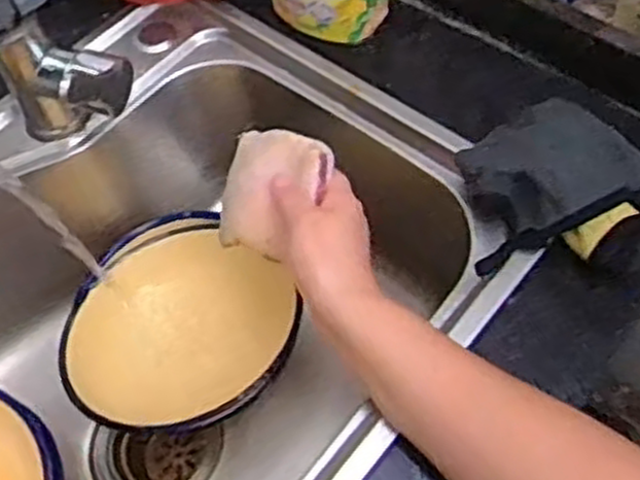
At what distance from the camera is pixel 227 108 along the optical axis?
0.670 metres

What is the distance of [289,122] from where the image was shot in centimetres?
65.6

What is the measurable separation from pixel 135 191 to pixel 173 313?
0.142m

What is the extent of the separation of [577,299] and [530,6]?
22.4 cm

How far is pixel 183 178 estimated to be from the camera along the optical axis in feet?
2.505

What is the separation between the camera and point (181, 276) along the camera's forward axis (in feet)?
2.265

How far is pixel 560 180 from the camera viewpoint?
51.1 cm

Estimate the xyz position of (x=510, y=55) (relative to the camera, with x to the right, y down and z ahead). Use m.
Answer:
(0.153, -0.148, 0.627)

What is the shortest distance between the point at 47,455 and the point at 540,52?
1.594 ft

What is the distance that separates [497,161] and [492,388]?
173mm

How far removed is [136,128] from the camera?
0.731m

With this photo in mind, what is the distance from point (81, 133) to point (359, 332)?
1.029ft

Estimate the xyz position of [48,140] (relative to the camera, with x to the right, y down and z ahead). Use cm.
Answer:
(-21.5, -8.0, 64.0)

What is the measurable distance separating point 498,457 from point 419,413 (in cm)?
5.1

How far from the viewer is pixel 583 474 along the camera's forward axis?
0.387 metres

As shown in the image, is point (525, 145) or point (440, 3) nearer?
point (525, 145)

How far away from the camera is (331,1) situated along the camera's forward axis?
0.608 metres

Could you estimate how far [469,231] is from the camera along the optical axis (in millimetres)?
568

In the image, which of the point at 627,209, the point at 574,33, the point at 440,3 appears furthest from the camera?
the point at 440,3

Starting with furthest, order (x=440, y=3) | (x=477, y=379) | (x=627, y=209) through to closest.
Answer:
(x=440, y=3), (x=627, y=209), (x=477, y=379)

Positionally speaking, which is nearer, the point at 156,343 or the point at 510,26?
the point at 510,26

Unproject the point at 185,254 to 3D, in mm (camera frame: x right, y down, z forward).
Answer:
(-115, 12, 695)

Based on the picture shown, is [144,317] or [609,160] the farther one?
[144,317]
